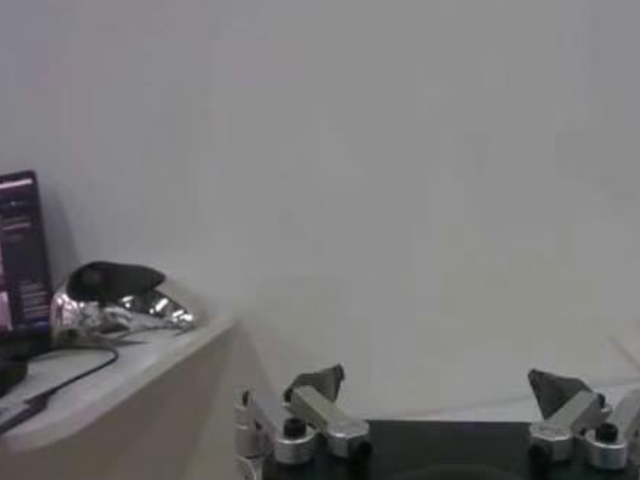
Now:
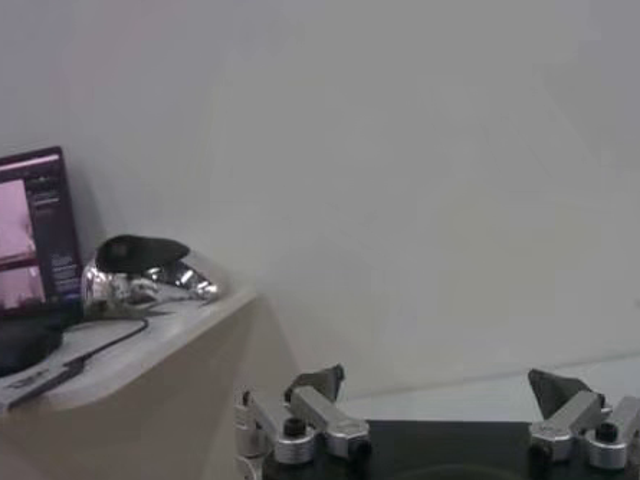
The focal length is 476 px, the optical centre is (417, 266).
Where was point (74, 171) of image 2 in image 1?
[47, 195]
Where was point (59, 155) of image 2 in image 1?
[32, 179]
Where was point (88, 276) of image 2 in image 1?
[58, 303]
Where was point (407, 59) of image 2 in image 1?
[389, 91]
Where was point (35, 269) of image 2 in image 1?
[3, 295]
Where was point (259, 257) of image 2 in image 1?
[237, 285]
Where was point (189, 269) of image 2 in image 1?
[164, 297]
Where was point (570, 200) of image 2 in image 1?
[548, 231]
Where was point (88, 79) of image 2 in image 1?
[65, 103]
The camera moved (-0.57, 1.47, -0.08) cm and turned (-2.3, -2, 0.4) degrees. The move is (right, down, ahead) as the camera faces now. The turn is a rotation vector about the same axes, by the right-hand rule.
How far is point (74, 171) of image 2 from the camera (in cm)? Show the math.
Same point in image 1: (47, 195)
Lens distortion: small
Corrected for the turn = (47, 195) rotated by (2.3, 2, -0.4) degrees = (70, 180)
Shift in y = 180 − 171 = 9 px, too small to triangulate
Depth ≈ 73.6 cm
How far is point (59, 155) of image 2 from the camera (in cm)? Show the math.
Same point in image 1: (32, 179)
Lens distortion: small
Corrected for the turn = (32, 179) rotated by (2.3, 2, -0.4) degrees = (55, 164)
Shift in y = 164 − 155 = 9 px, too small to triangulate
Depth ≈ 71.4 cm
